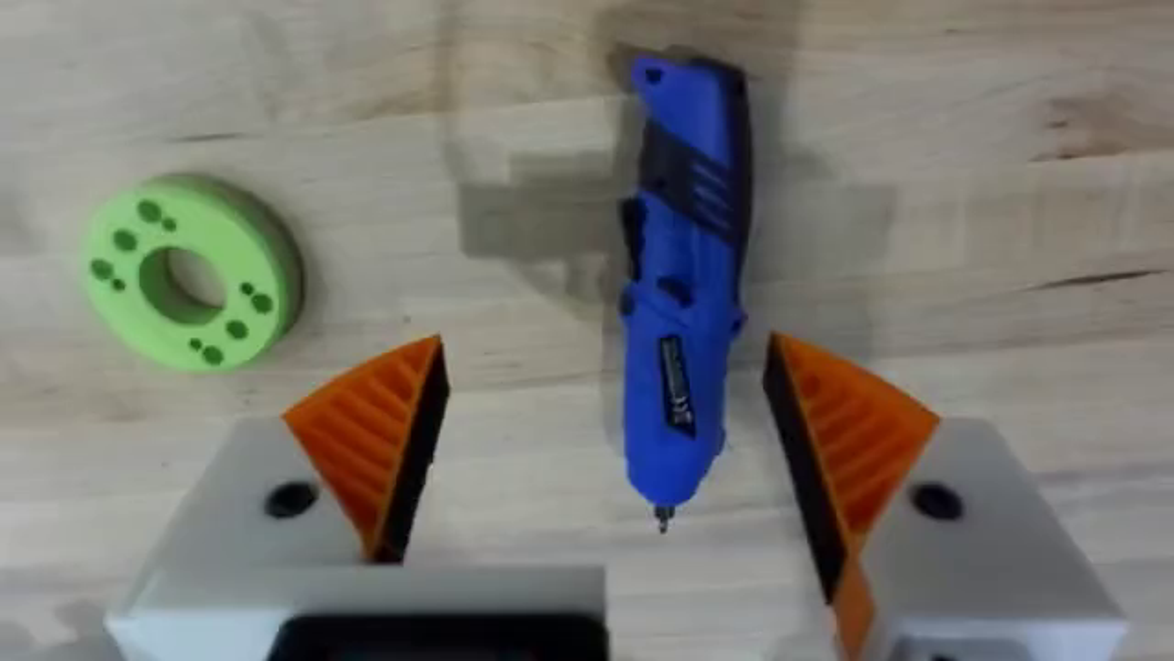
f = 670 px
The lime-green disc @ (180, 212) is roughly 9.0 centimeters across.
